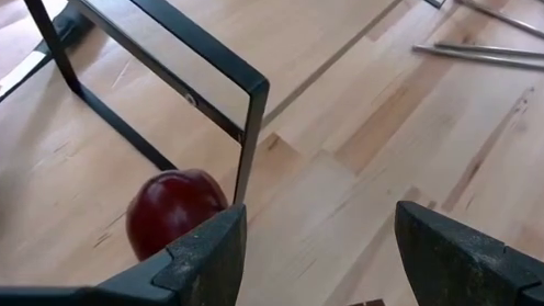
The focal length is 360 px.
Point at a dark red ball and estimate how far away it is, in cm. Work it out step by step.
Pixel: (174, 206)
Edge pixels: (127, 232), (213, 177)
Size in the image = sqrt((213 - 127)**2 + (232 - 177)**2) = 102 px
True size ~ 6.7 cm
Distance from the camera = focal length * true size / size in the image = 360 * 6.7 / 102 = 23.6 cm
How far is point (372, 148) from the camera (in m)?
0.351
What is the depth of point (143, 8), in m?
0.145
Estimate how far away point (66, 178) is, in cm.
28.8
